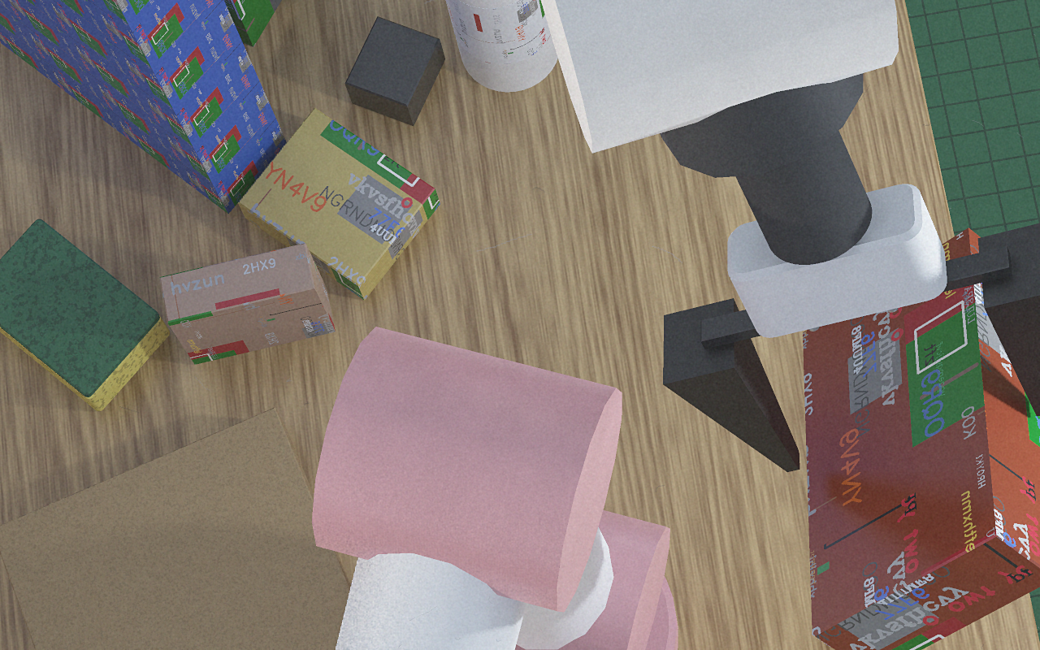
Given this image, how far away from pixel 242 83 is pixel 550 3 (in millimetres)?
540

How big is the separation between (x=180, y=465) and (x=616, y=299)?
0.871ft

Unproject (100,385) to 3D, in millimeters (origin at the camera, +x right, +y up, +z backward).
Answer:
(-238, -34, -1572)

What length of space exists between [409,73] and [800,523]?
0.35 metres

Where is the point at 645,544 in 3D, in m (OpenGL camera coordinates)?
(0.063, -0.110, -1.384)

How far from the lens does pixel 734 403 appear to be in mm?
1188

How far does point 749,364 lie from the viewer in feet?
3.91

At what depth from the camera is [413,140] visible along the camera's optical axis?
1.64 meters

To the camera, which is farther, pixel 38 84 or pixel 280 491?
pixel 38 84

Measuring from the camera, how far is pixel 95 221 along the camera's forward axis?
1.64 metres

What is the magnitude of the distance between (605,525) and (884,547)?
24.3 cm

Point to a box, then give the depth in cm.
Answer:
(340, 202), 159.9 cm

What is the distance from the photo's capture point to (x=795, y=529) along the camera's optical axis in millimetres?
1539

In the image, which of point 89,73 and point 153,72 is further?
point 89,73

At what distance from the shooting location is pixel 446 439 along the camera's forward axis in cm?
107.3

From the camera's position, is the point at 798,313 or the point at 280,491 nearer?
the point at 798,313

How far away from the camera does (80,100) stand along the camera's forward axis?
5.433 ft

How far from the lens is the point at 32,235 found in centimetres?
160.1
